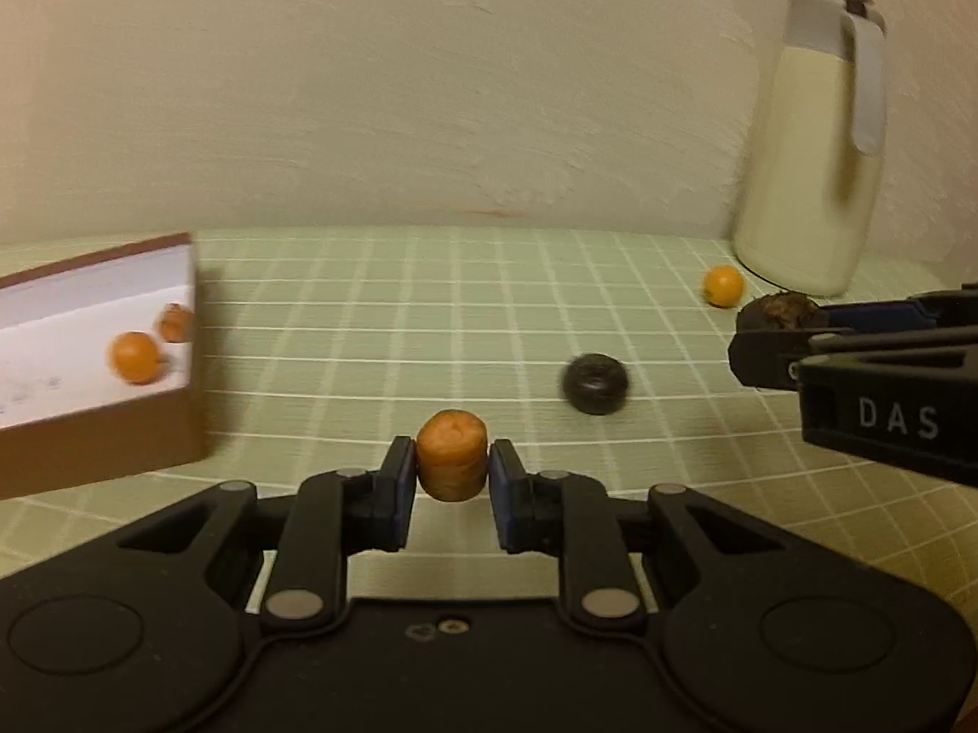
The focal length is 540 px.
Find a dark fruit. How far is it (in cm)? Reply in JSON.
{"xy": [597, 383], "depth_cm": 27.6}
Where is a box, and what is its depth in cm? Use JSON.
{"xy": [26, 409], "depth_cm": 25.7}
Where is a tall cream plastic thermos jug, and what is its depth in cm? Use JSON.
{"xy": [817, 143], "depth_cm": 34.5}
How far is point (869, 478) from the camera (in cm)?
22.9
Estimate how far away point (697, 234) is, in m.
0.526
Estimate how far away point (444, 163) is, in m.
0.491
